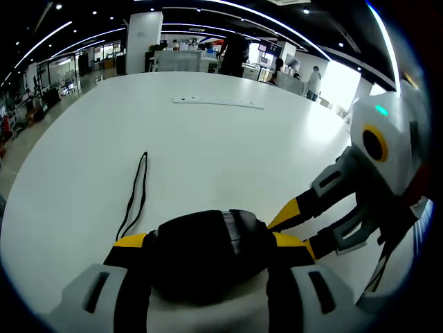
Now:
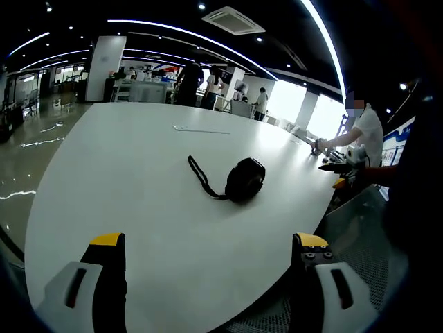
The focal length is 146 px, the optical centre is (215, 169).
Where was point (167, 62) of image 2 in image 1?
[212, 35]
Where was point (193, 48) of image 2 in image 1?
[238, 20]
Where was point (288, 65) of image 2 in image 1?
[341, 44]
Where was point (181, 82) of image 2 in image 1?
[224, 53]
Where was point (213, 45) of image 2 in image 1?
[258, 17]
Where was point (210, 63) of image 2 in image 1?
[259, 37]
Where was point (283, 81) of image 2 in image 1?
[336, 62]
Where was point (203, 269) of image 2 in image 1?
out of view
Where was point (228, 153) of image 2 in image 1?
[238, 145]
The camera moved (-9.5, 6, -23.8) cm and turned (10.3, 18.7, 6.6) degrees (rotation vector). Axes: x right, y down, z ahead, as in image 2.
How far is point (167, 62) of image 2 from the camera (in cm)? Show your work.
In image 1: (212, 35)
Lens distortion: too large to triangulate
Depth by eye ≈ 517.5 cm
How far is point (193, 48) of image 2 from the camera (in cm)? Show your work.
In image 1: (238, 20)
Lens distortion: too large to triangulate
Depth by eye ≈ 466.6 cm
